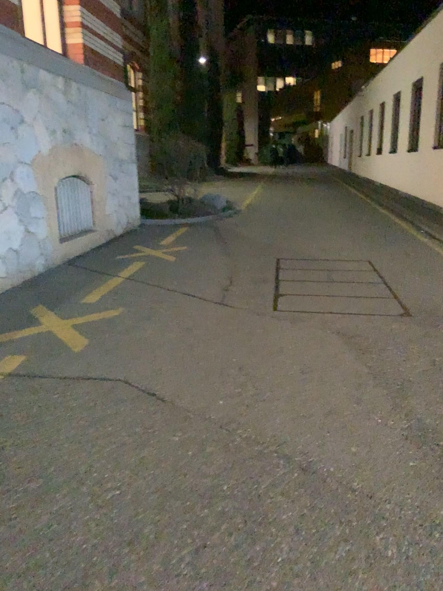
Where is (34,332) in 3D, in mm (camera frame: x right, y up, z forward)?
(-1449, -338, 3822)

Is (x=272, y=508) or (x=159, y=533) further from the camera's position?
(x=272, y=508)

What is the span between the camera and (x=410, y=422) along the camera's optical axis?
2594 millimetres

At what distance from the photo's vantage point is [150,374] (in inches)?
124

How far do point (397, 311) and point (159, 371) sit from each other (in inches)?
90.1

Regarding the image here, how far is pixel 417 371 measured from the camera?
3.19m

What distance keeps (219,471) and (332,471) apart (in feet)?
1.67

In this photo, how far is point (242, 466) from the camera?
7.36 feet

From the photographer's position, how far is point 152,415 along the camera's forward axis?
8.73ft

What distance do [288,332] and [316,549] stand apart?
2167mm

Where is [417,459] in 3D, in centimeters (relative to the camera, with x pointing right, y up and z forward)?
(92, -79, 229)

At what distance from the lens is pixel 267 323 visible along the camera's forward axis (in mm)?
4031

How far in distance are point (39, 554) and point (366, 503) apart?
4.16 ft

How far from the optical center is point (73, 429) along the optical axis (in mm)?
2527

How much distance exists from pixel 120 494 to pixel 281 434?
86 centimetres

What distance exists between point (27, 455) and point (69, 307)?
7.27ft

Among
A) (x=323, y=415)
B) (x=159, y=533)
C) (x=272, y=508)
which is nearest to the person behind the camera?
(x=159, y=533)

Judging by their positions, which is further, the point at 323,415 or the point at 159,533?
the point at 323,415

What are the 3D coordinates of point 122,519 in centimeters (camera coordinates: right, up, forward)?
(-38, -90, 191)

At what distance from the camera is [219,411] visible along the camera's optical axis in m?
2.71

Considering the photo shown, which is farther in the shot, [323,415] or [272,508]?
[323,415]

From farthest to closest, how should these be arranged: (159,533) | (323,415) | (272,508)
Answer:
1. (323,415)
2. (272,508)
3. (159,533)

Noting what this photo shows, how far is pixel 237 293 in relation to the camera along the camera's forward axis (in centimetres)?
481
